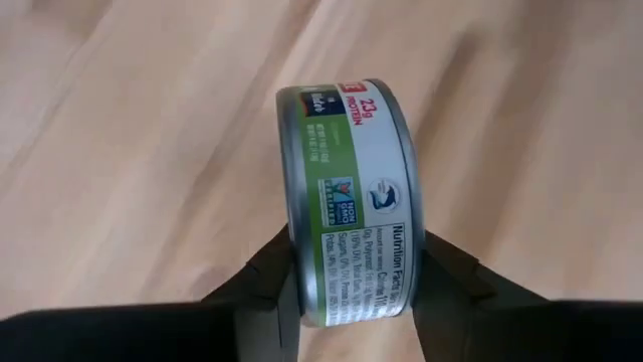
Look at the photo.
Point <247, 252> vs point <475, 305>, which is nearer the lens?
Point <475, 305>.

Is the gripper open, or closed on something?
The gripper is closed on the object between its fingers.

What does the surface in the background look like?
It is a pale, wood-grained surface.

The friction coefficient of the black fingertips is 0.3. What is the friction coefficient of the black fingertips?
0.3

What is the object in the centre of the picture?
It is a short metal food can with a green and white label.

